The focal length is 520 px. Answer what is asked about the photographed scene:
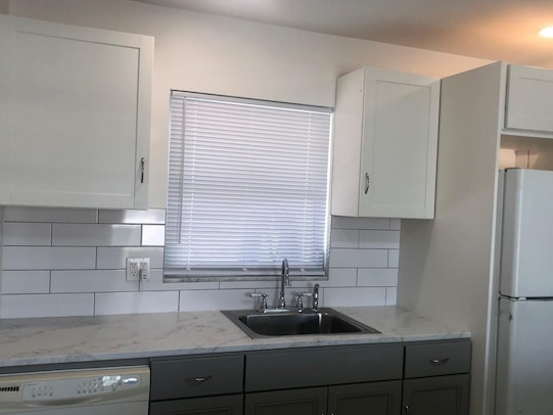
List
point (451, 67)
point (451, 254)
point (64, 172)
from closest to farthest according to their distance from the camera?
point (64, 172) → point (451, 254) → point (451, 67)

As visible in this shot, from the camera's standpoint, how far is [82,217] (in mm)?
2440

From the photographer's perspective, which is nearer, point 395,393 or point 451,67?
point 395,393

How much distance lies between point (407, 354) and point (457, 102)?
1.24 meters

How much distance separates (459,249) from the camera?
2534 mm

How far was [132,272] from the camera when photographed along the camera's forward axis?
252 centimetres

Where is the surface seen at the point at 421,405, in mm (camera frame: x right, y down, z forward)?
(665, 906, 2400)

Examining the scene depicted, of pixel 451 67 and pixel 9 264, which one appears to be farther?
pixel 451 67

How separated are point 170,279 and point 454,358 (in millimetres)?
1410

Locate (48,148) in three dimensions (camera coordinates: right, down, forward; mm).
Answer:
(-909, -234, 2085)

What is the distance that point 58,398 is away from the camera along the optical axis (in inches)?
73.3

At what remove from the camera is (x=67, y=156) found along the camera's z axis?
2110 millimetres

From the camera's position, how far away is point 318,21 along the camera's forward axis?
2629 millimetres

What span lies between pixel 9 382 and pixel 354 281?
179cm

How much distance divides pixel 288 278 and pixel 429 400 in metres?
0.88

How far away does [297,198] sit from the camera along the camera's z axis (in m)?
2.85

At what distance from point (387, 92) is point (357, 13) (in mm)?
403

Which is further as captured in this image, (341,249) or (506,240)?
(341,249)

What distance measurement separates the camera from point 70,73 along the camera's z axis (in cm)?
211

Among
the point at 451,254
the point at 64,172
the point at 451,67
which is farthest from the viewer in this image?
the point at 451,67

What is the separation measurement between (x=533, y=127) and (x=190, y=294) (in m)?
1.81

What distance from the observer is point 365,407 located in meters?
2.30

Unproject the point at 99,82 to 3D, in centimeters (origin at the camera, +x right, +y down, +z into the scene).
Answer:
(-72, -51, 214)
